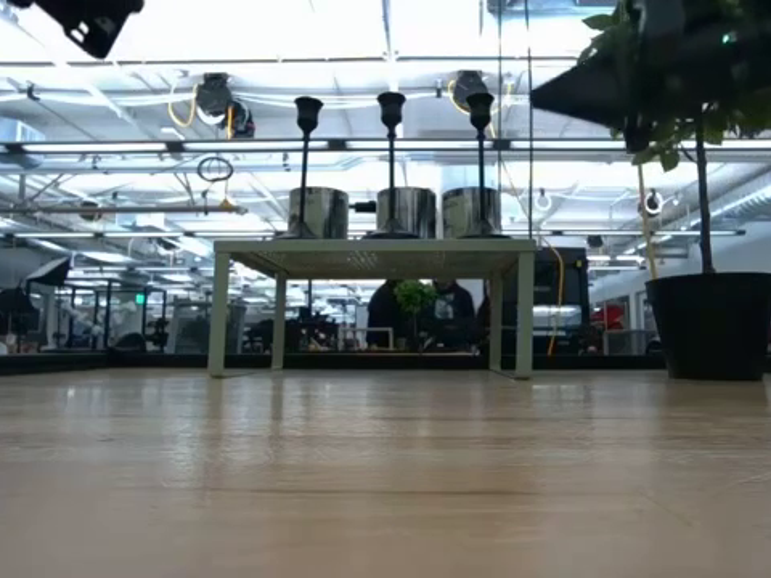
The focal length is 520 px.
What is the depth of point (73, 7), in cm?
37.6
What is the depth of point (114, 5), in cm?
37.0
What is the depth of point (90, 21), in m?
0.445
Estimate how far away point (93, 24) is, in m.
0.450
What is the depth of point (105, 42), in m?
0.453
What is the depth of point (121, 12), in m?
0.454
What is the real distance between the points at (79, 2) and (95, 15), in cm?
8.0
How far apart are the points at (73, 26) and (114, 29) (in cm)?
3.1
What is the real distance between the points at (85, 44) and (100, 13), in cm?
3.0
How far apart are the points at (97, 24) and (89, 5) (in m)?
0.094
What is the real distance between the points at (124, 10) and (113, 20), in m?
0.013
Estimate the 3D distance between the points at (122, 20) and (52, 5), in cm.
8.4
